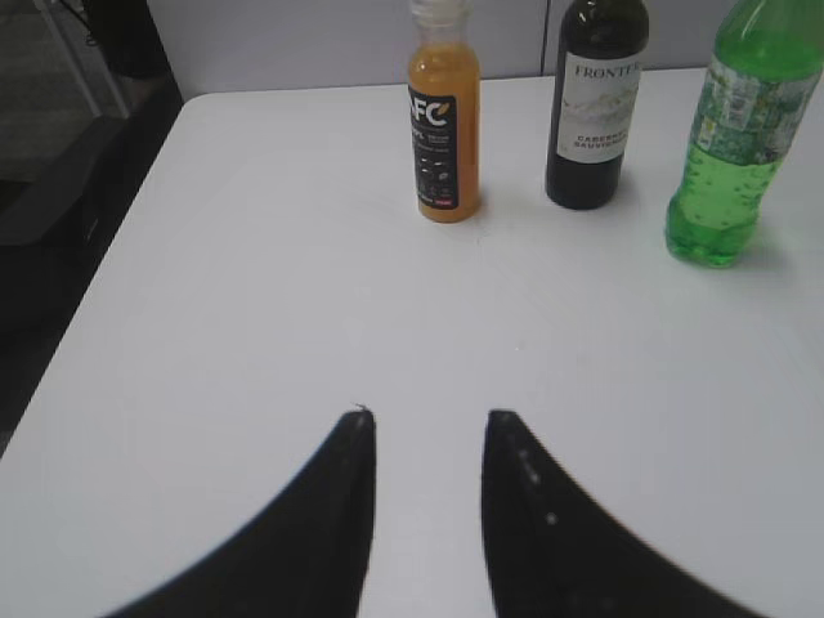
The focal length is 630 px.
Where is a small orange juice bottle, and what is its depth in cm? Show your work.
Position in the image: (444, 71)
Edges: (411, 111), (478, 111)
Span in pixels = 478 - 411 = 67 px
True span ~ 4.9 cm
Distance = focal length * true span / span in pixels = 630 * 4.9 / 67 = 46.1 cm
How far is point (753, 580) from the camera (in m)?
0.327
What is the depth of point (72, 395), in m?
0.426
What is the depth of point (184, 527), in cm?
36.0
